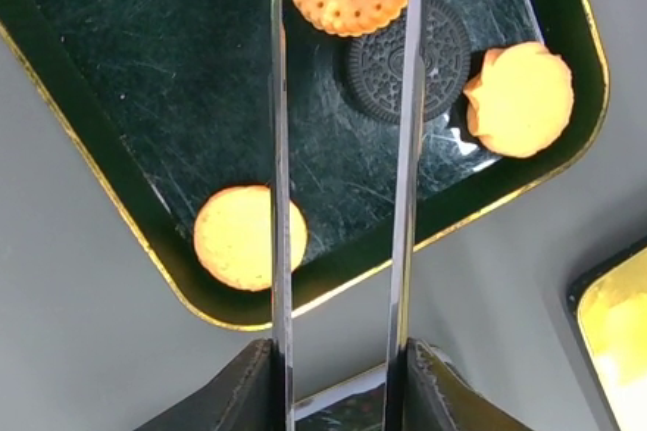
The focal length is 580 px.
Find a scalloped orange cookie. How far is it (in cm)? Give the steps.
Pixel: (521, 96)
Endpoints: (514, 46), (525, 156)
Size in pixels = √((525 − 514)² + (156 − 46)²) = 111 px
Physical size ≈ 4.0 cm
Depth = focal length × physical size ÷ size in pixels = 580 × 4.0 ÷ 111 = 20.9 cm
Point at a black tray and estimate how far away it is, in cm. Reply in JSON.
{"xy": [138, 25], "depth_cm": 20.4}
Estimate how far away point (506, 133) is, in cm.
21.8
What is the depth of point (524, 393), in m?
0.28
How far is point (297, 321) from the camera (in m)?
0.25
